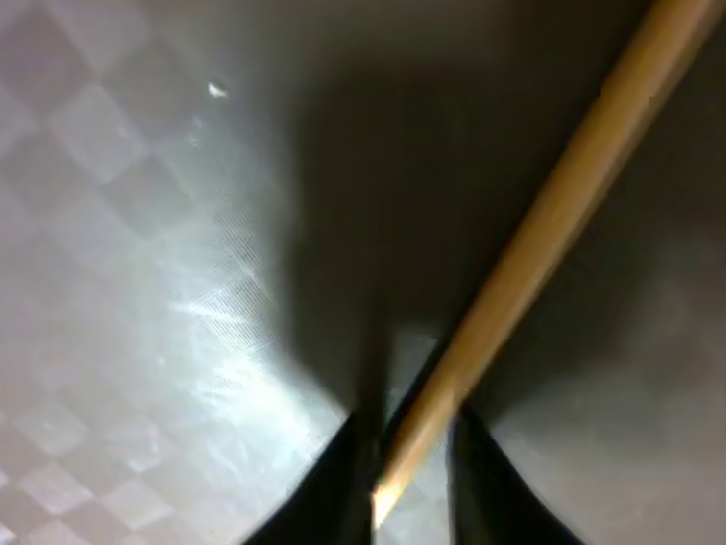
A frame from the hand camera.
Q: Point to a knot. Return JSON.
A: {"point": null}
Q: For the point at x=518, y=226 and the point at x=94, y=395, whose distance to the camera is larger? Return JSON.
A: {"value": "point at x=94, y=395"}
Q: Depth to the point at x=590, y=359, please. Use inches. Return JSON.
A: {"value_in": 3.5}
